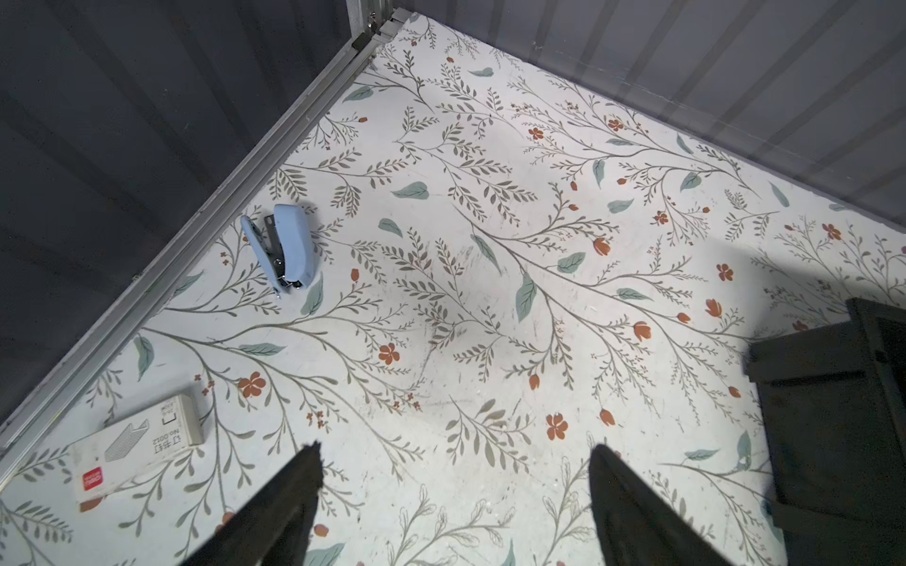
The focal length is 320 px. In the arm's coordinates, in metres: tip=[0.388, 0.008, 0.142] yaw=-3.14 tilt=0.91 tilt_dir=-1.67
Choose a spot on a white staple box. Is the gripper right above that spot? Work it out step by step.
White staple box: pixel (137, 446)
Where the gripper would land: (429, 449)
Error right in the picture ≈ -0.164 m
Error up in the picture ≈ 0.002 m
Picture right, in the arm's axes = (cos(yaw), sin(yaw)) = (cos(-3.14), sin(-3.14)) = (-1.000, -0.002)
Picture up, in the arm's axes = (-sin(yaw), cos(yaw)) = (0.002, -1.000)
Move = error right * picture right + error up * picture up = -0.164 * (-1.000, -0.002) + 0.002 * (0.002, -1.000) = (0.164, -0.002) m
Goal = tip + move = (0.388, 0.008) + (0.164, -0.002) = (0.552, 0.006) m
Length of the move = sqrt(0.164^2 + (-0.002)^2) = 0.164 m
Lined up (within 0.02 m)? 0.164 >= 0.02, so no
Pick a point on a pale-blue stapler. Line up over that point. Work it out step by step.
Pale-blue stapler: pixel (289, 247)
Where the gripper would land: (429, 449)
Error right in the picture ≈ -0.102 m
Error up in the picture ≈ 0.118 m
Picture right, in the arm's axes = (cos(yaw), sin(yaw)) = (cos(-3.14), sin(-3.14)) = (-1.000, -0.002)
Picture up, in the arm's axes = (-sin(yaw), cos(yaw)) = (0.002, -1.000)
Move = error right * picture right + error up * picture up = -0.102 * (-1.000, -0.002) + 0.118 * (0.002, -1.000) = (0.102, -0.118) m
Goal = tip + move = (0.388, 0.008) + (0.102, -0.118) = (0.490, -0.110) m
Length of the move = sqrt(0.102^2 + (-0.118)^2) = 0.156 m
Lined up already (within 0.02 m)? 0.156 >= 0.02, so no
